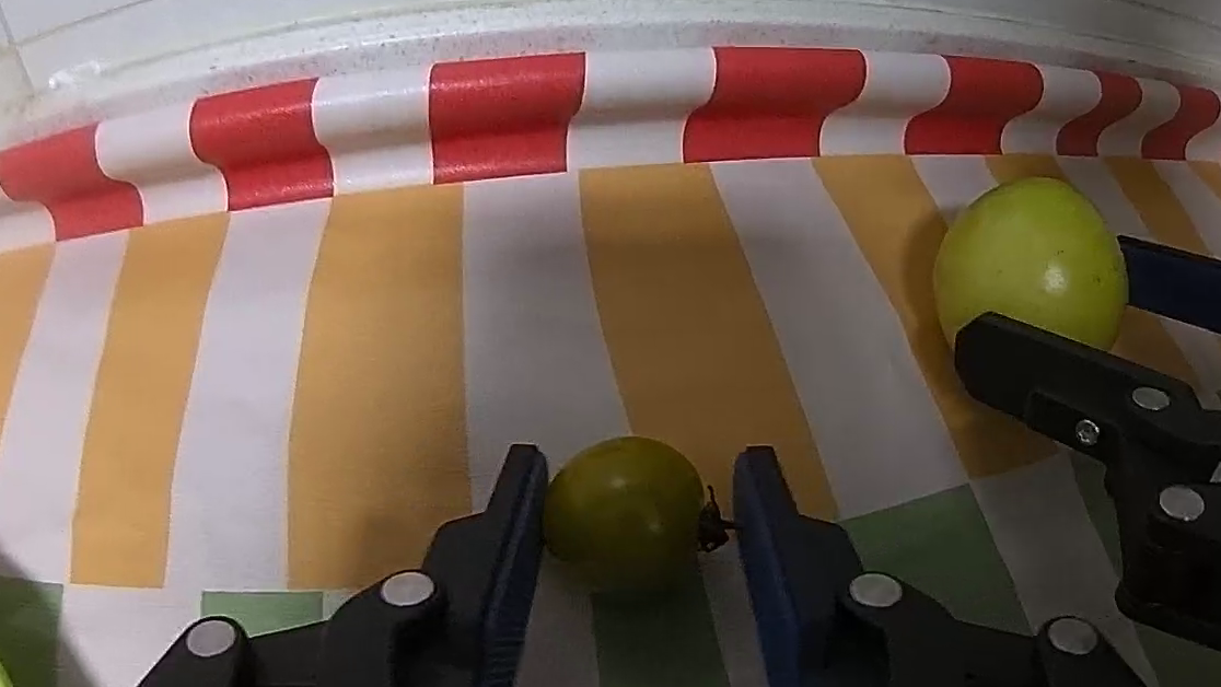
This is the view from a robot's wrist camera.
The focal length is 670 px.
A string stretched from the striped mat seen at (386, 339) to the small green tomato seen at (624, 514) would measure 0.07 m.
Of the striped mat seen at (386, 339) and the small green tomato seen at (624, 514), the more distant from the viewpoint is the striped mat.
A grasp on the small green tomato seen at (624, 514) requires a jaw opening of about 0.03 m.
